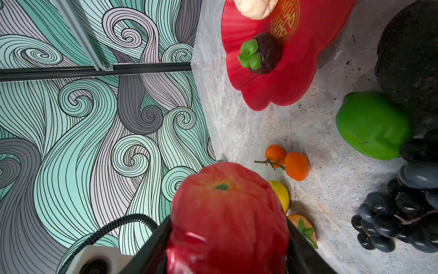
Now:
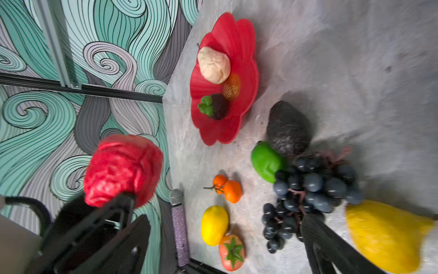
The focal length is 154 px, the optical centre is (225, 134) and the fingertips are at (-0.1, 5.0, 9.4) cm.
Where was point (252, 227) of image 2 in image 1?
[327, 210]
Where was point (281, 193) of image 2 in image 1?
[427, 184]
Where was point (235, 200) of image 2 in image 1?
[301, 176]
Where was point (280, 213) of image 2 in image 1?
[408, 210]
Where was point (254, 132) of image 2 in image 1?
[330, 81]
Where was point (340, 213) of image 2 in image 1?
out of view
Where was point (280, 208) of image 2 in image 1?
[408, 202]
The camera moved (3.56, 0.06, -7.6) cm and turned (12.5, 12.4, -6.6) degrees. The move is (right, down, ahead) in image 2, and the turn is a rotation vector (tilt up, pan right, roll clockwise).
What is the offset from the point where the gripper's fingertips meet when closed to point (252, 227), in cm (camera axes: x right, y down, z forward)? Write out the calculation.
Match in image 1: (327, 210)
Lens distortion: small
With the camera's turn undone = (327, 210) rotated by (-12.5, -12.4, 6.6) degrees = (284, 256)
Disparity in x = 284 - 252 = 32 px
Pixels from centre = 284 - 225 = 59 px
Depth = (focal length × move right - pixels from centre × move ahead) / disparity = (154 × 3.56 - 59 × (-7.6)) / 32 = (548.24 - (-448.4)) / 32 = 996.64 / 32 = 31.1 cm
Right of the camera ≈ 5.5 cm
Down from the camera ≈ 17.6 cm
Offset = (right, down, depth) - fingertips = (5.5, 17.6, 31.1) - (-0.1, 5.0, 9.4) = (5.6, 12.6, 21.7) cm
If I closed now, would that point be between the fingertips? no
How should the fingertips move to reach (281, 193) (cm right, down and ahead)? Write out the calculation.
Match in image 1: (427, 184)
Lens distortion: small
With the camera's turn undone = (427, 184) rotated by (-12.5, -12.4, 6.6) degrees = (362, 228)
Disparity in x = 362 - 281 = 81 px
Pixels from centre = 362 - 225 = 137 px
Depth = (focal length × move right - pixels from centre × move ahead) / disparity = (154 × 3.56 - 137 × (-7.6)) / 81 = (548.24 - (-1041.2)) / 81 = 1589.44 / 81 = 19.6 cm
Right of the camera ≈ 7.1 cm
Down from the camera ≈ 7.0 cm
Offset = (right, down, depth) - fingertips = (7.1, 7.0, 19.6) - (-0.1, 5.0, 9.4) = (7.2, 2.0, 10.2) cm
If I closed now, would that point be between the fingertips? no
